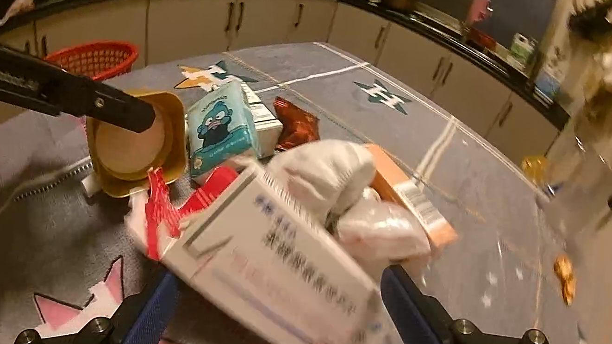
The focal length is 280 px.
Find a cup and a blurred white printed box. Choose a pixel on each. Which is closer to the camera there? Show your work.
Cup: at (128, 156), depth ≈ 16.5 cm
Blurred white printed box: at (281, 267), depth ≈ 11.1 cm
Compare the depths: 11.1 < 16.5
Closer: blurred white printed box
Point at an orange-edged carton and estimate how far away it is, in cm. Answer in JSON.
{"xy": [415, 202], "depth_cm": 18.6}
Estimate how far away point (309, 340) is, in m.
0.120
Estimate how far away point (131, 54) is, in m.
0.341
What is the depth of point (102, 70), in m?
0.414
